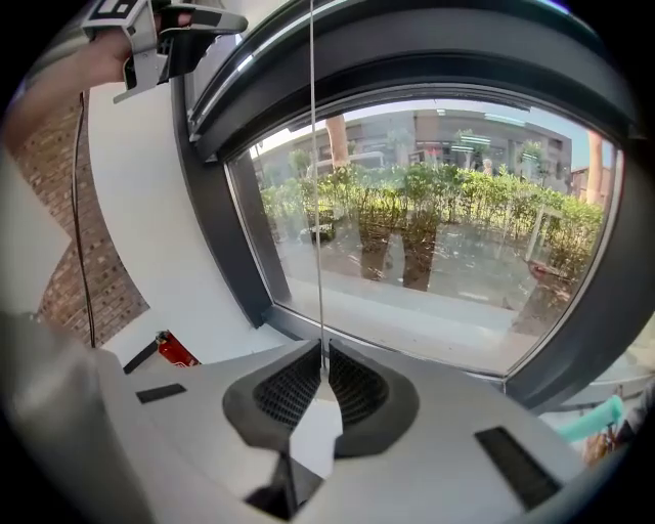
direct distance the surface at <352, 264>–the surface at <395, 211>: 17 centimetres
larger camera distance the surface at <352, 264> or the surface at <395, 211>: the surface at <352, 264>
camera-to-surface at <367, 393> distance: 6 centimetres
